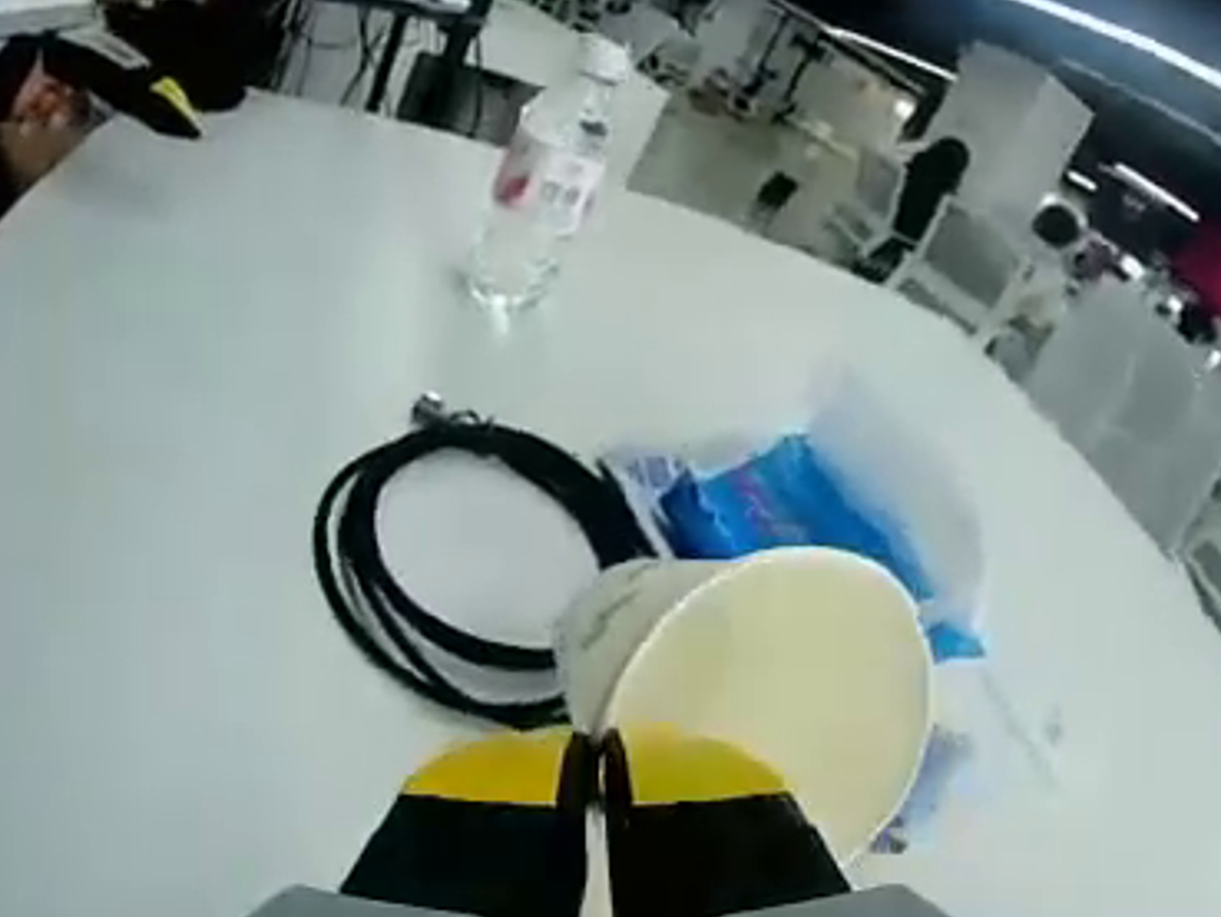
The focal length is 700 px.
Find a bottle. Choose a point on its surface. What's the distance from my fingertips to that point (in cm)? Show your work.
Where the fingertips would meet: at (649, 700), depth ≈ 12.8 cm
Bottle: at (554, 170), depth ≈ 37.5 cm
Ahead = object depth - fingertip depth = 37.5 - 12.8 = 24.7 cm
Right of the fingertips ≈ -3.2 cm
Down from the fingertips ≈ -19.1 cm
Total distance = √(ahead² + right² + down²) = √(24.7² + (-3.2)² + (-19.1)²) = 31.4 cm
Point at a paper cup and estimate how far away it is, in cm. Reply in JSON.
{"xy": [789, 653], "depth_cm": 12.7}
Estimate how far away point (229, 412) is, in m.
0.276
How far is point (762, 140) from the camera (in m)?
4.946
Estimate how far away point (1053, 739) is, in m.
0.319
